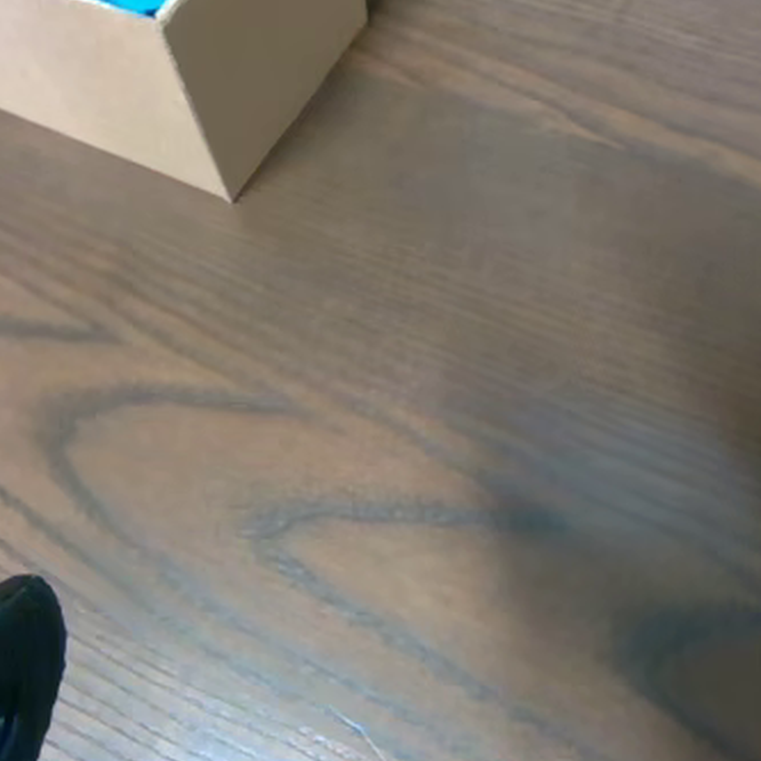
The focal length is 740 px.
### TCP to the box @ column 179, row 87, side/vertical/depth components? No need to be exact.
Left: 91 millimetres / up: 50 millimetres / forward: 220 millimetres.

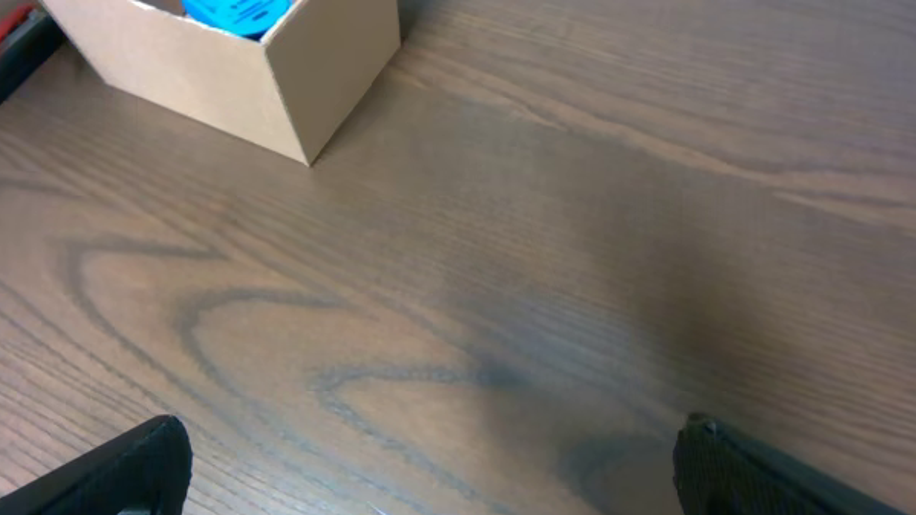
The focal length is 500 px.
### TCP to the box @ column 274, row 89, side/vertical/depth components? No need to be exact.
Left: 88 millimetres / up: 50 millimetres / forward: 222 millimetres.

